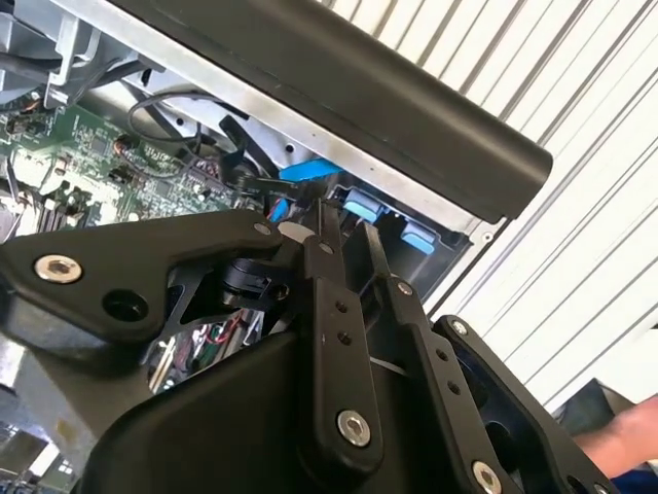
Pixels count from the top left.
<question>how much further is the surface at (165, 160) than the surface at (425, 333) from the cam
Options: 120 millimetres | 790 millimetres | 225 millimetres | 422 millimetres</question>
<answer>225 millimetres</answer>
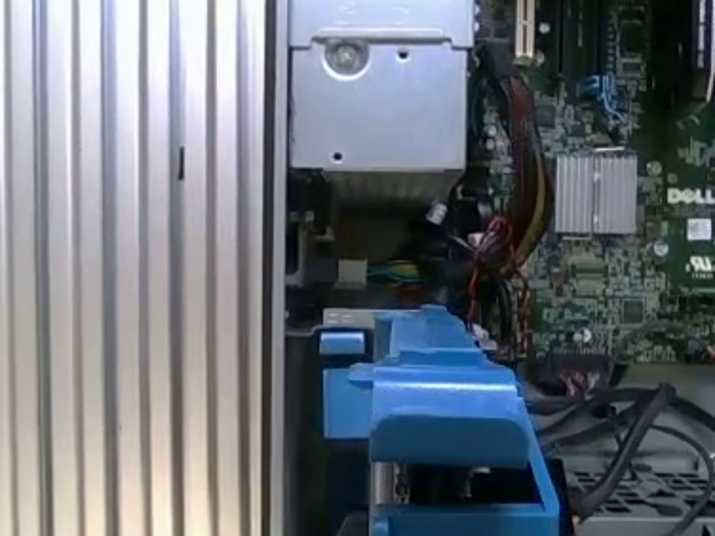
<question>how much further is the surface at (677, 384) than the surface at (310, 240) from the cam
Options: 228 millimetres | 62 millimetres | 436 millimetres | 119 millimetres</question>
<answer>119 millimetres</answer>
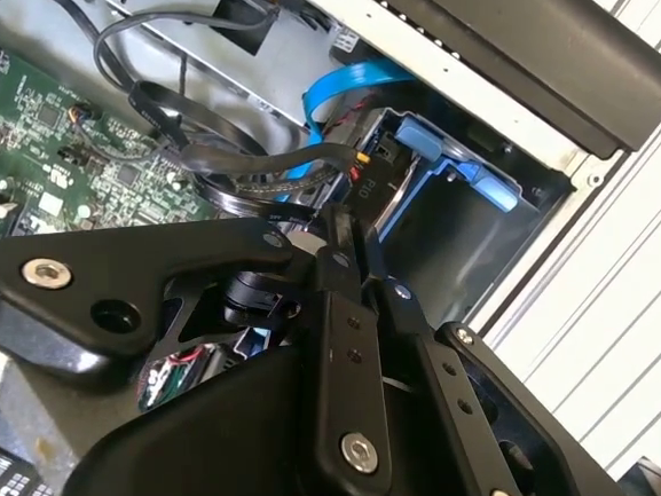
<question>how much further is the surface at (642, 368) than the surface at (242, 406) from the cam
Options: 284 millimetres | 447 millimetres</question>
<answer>284 millimetres</answer>
